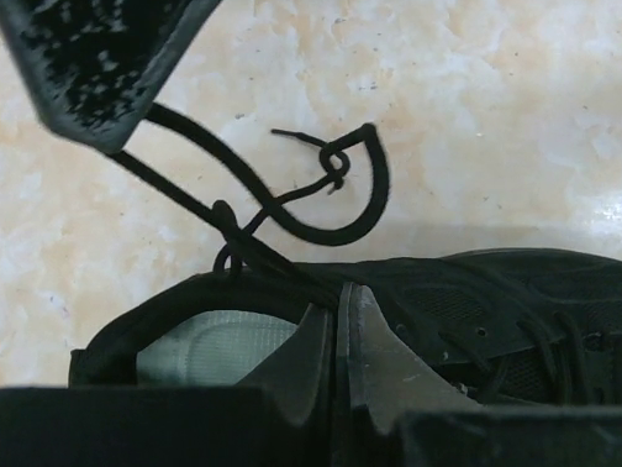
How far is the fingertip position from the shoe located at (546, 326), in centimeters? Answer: About 8.1 cm
